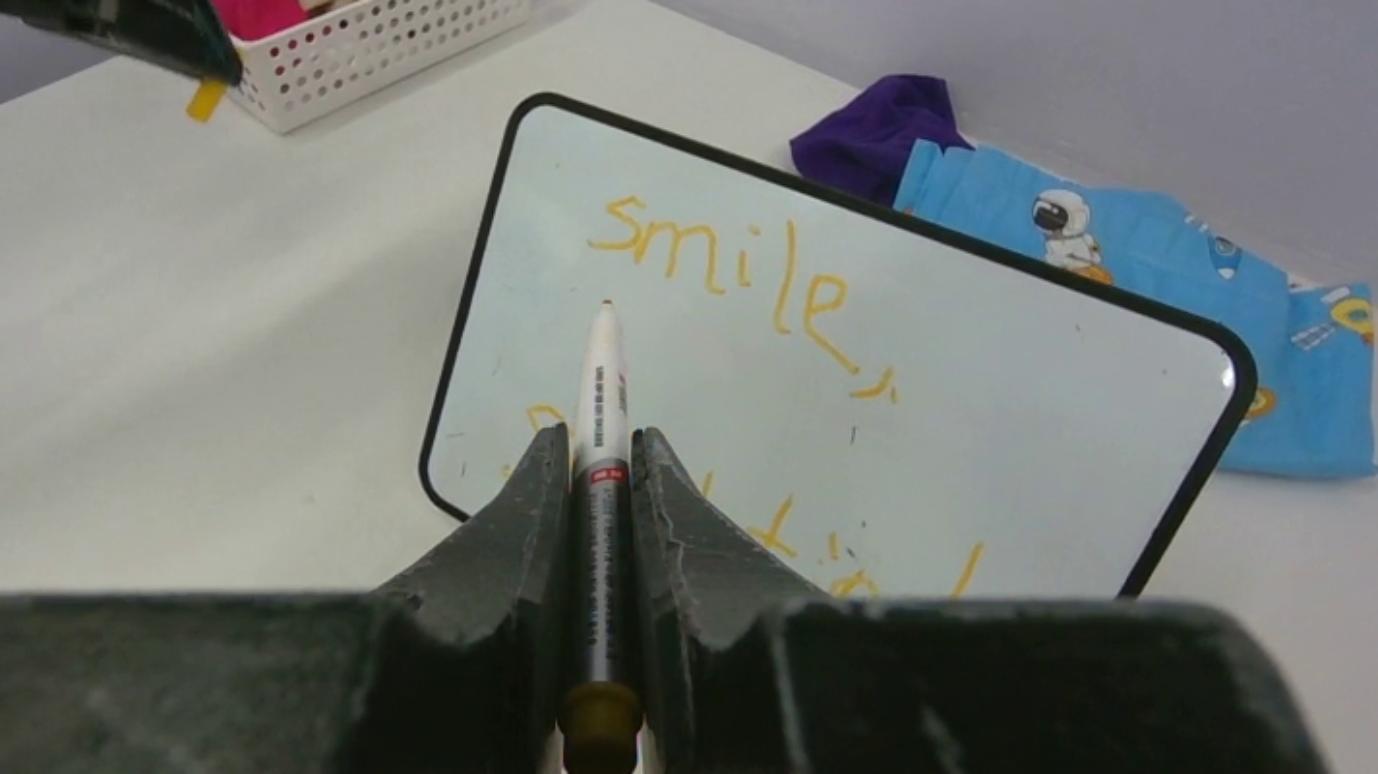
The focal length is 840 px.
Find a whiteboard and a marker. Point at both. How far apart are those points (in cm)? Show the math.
Whiteboard: pixel (949, 415), depth: about 30.4 cm
Marker: pixel (600, 709), depth: about 9.0 cm
Gap in the image plane: about 12.5 cm
Depth gap = 30.4 - 9.0 = 21.4 cm
Straight-line distance = sqrt(gap in the image plane^2 + depth gap^2) = sqrt(12.5^2 + 21.4^2) = 24.8 cm
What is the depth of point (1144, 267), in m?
0.53
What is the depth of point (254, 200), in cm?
60.7
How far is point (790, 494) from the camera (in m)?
0.34
